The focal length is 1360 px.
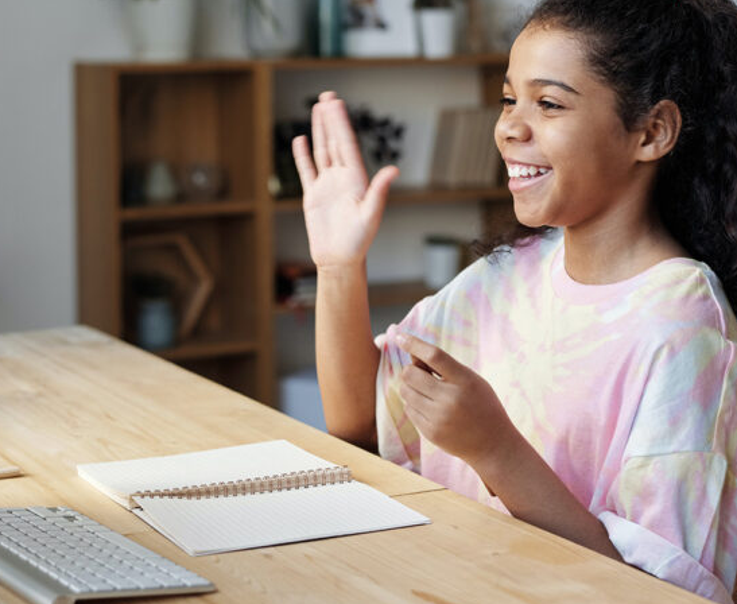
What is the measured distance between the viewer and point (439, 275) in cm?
436

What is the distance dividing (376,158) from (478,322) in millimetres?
2527

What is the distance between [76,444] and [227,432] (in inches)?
7.2

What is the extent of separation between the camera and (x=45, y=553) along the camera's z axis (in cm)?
118

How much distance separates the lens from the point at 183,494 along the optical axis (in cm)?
140

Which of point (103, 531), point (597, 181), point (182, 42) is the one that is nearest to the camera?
point (103, 531)

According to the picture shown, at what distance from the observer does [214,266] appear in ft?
13.9

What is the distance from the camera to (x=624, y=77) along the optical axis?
61.4 inches

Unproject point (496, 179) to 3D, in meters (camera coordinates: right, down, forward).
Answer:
(0.41, -0.39, 4.41)

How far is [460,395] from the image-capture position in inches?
54.1

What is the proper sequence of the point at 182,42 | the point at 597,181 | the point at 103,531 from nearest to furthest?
the point at 103,531, the point at 597,181, the point at 182,42

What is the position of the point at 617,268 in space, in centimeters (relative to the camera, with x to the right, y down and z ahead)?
(30, -4, 162)

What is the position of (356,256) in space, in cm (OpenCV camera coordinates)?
(-2, -6, 176)

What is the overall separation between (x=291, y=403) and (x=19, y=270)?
2.91 feet

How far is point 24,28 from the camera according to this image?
12.5ft

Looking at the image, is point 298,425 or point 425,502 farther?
point 298,425

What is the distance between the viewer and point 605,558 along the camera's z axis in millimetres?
1201

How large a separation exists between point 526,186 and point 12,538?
2.38 feet

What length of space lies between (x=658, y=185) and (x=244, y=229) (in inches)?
99.5

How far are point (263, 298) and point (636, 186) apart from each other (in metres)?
2.47

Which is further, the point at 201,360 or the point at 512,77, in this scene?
the point at 201,360

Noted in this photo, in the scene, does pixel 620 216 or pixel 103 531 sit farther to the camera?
pixel 620 216

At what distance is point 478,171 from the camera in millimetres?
4374
